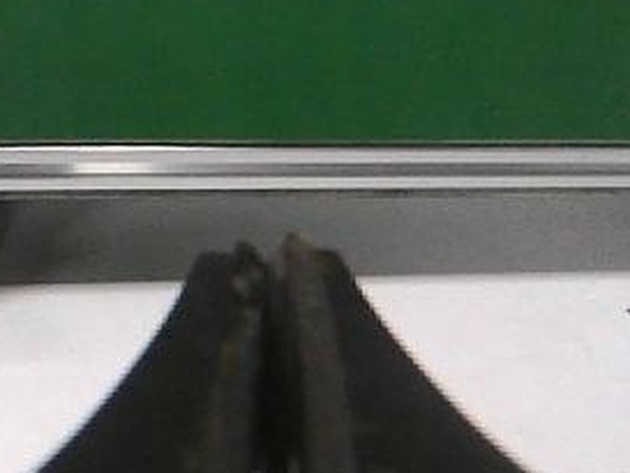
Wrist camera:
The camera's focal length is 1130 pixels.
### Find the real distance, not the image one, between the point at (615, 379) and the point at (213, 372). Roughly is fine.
35 centimeters.

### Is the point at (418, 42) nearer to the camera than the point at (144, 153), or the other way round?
The point at (144, 153).

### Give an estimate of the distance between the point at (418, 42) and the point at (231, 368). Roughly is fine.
32 centimeters.

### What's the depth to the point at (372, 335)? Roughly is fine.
10 centimeters.

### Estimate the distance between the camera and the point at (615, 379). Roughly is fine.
42 centimeters.

